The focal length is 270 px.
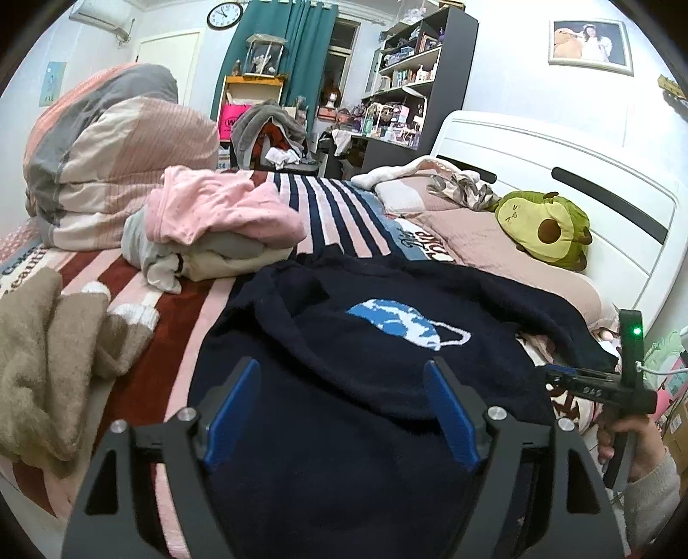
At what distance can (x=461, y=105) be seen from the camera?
1.30m

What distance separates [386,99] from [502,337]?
2528mm

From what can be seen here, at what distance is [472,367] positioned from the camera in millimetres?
322

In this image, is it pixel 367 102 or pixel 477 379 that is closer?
pixel 477 379

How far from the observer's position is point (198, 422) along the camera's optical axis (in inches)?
2.62

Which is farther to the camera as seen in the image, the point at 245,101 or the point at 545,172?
the point at 245,101

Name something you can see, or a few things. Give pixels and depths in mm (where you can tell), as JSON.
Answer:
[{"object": "folded quilt", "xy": [112, 151]}, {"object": "brown garment", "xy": [47, 357]}, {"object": "white headboard", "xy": [559, 172]}, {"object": "avocado plush", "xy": [546, 228], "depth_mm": 617}, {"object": "navy sweater", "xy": [353, 357], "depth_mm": 307}]

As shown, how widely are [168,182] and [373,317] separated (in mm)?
384

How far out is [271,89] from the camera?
6.829ft

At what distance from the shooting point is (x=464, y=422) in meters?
0.07

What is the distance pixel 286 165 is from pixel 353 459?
1984 mm

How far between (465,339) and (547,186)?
0.84m

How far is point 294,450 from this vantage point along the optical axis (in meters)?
0.19

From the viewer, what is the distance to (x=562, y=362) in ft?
1.15

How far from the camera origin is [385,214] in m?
0.93

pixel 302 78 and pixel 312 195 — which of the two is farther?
pixel 302 78

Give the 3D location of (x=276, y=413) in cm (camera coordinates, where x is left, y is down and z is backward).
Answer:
(6.1, 11.4, -22.0)

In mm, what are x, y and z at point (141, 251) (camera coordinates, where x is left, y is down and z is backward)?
(310, -59, -317)
